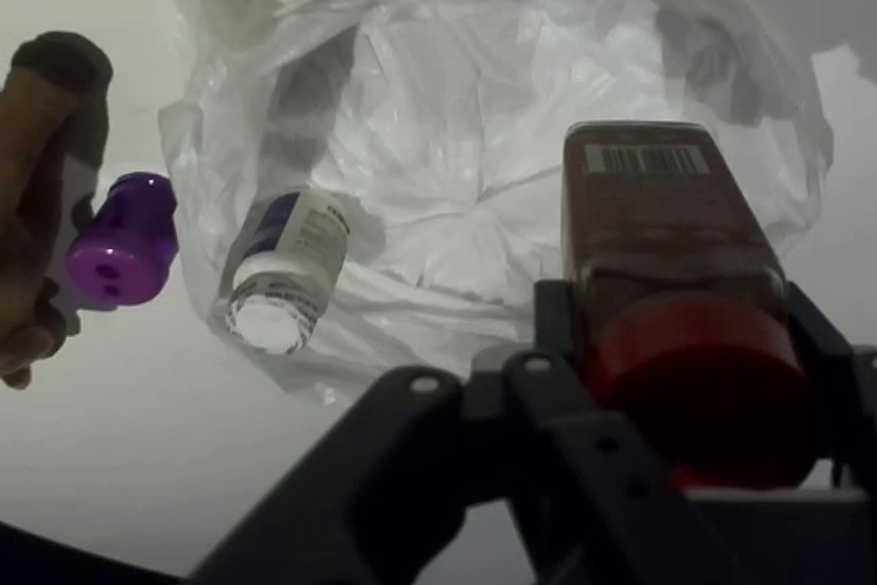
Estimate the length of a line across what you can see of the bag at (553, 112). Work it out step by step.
True size: about 29.1 cm
Opposite edges: (176, 225), (778, 45)
Size in the image = sqrt((778 - 176)^2 + (225 - 45)^2) = 628 px
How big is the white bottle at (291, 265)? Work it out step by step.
True size: about 8.4 cm
Opposite edges: (254, 348), (325, 193)
Size in the image = sqrt((325 - 254)^2 + (348 - 193)^2) = 170 px
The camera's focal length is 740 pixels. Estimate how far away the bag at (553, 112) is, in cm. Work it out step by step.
Distance = focal length * true size / size in the image = 740 * 29.1 / 628 = 34.3 cm
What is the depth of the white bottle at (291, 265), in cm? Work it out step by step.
Distance = focal length * true size / size in the image = 740 * 8.4 / 170 = 36.6 cm
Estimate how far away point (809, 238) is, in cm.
43.0
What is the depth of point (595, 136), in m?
0.214
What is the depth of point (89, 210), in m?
0.412
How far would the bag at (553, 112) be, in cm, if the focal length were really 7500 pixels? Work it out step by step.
Distance = focal length * true size / size in the image = 7500 * 29.1 / 628 = 347.5 cm
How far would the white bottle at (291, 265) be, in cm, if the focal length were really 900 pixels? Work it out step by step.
Distance = focal length * true size / size in the image = 900 * 8.4 / 170 = 44.5 cm
